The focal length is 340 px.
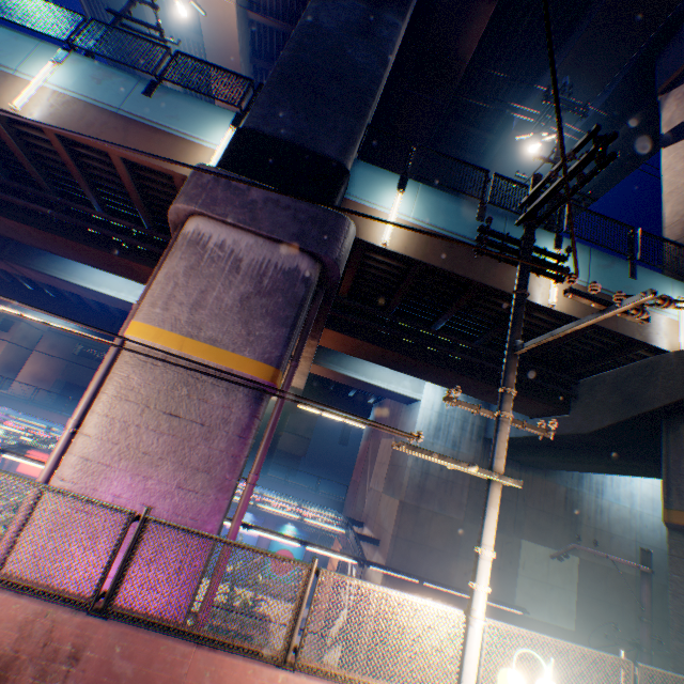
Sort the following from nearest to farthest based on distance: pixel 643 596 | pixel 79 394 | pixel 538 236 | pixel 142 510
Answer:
pixel 142 510 < pixel 643 596 < pixel 538 236 < pixel 79 394

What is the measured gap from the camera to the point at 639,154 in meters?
18.8

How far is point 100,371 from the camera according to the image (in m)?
7.02

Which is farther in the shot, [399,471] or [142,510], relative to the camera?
[399,471]

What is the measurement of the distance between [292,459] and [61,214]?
47711 mm

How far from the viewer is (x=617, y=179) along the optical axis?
67.1ft

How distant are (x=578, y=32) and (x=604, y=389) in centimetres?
1656

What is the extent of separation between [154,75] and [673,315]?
16.6 meters

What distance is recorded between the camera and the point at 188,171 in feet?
29.7

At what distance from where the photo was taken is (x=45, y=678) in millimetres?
4059

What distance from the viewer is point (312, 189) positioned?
8.60 meters

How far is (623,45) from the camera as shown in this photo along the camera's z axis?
15336 mm

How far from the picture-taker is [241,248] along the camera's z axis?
7.83 metres

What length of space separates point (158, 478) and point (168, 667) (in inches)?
111

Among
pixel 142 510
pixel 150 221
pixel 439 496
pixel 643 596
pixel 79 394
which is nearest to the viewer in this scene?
pixel 142 510

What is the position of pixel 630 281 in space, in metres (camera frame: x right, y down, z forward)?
(8.71, -1.83, 10.34)

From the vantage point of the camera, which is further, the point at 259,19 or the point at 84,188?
the point at 259,19

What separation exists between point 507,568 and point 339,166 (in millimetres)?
18224

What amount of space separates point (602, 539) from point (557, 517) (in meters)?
2.49

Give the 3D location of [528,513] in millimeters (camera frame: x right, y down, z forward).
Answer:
(9091, 8362, 16672)

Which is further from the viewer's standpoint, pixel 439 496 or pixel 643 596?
pixel 439 496

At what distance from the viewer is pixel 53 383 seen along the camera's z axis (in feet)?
146

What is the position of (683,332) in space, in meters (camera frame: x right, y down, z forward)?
(9.96, -0.27, 9.98)
